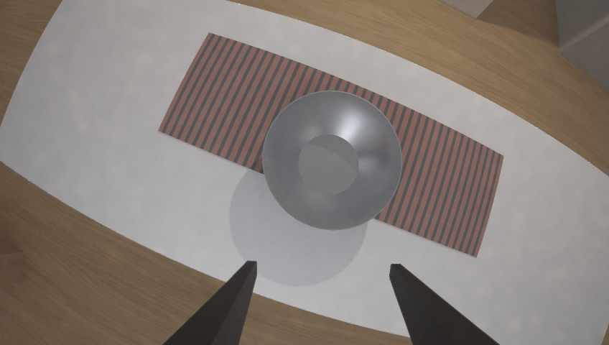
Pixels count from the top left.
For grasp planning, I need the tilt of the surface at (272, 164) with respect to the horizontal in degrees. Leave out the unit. 53
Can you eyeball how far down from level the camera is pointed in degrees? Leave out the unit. 82
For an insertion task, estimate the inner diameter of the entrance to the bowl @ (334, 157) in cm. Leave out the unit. 21
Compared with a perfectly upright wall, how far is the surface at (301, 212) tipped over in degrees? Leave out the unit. 36
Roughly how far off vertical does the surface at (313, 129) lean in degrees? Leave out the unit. 49
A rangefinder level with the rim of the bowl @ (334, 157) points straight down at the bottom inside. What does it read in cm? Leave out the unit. 6
